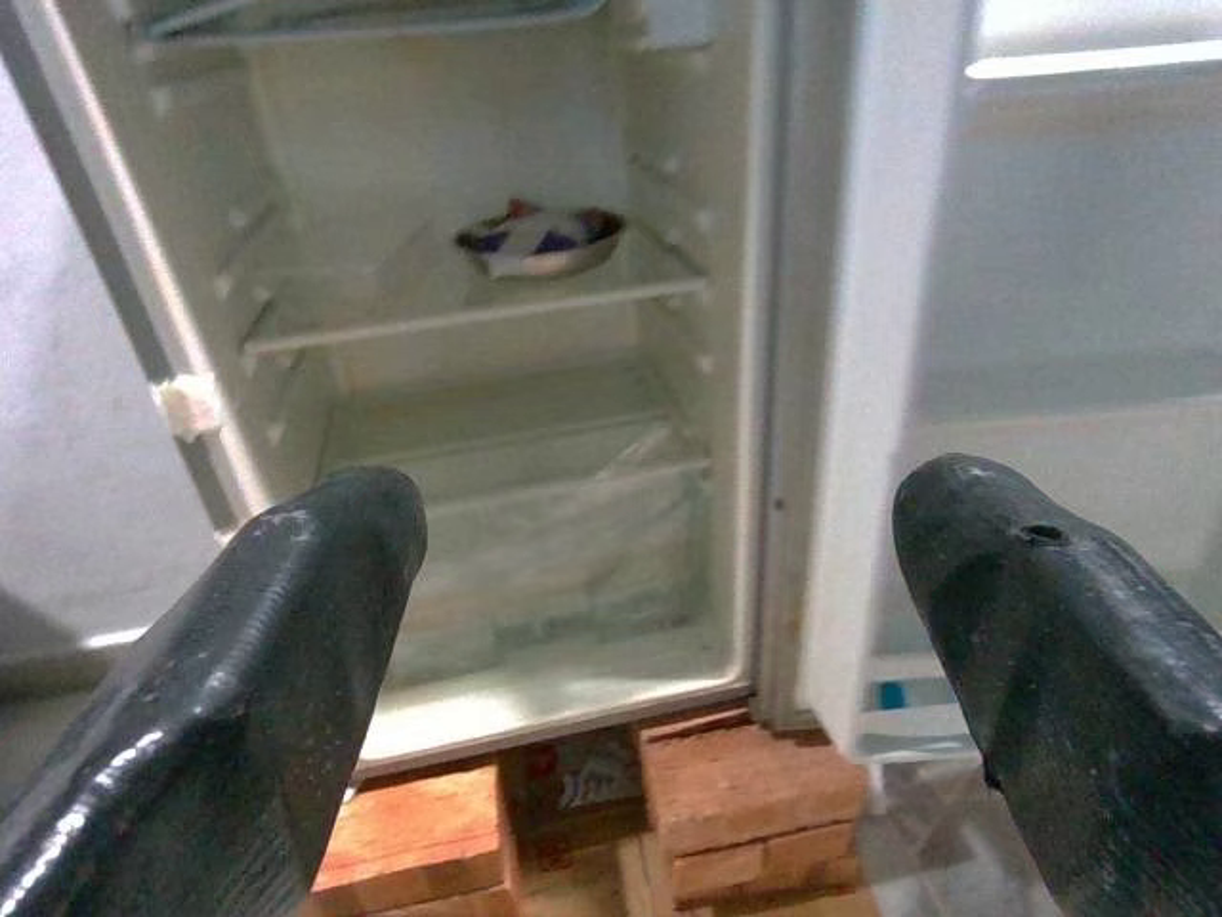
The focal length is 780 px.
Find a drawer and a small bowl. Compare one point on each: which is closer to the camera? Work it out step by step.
Drawer: at (537, 535), depth ≈ 78.4 cm
Small bowl: at (541, 235), depth ≈ 71.0 cm
Comparison: 71.0 < 78.4
Answer: small bowl
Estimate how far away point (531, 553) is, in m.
0.794
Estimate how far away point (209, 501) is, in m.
0.583
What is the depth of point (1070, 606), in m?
0.067
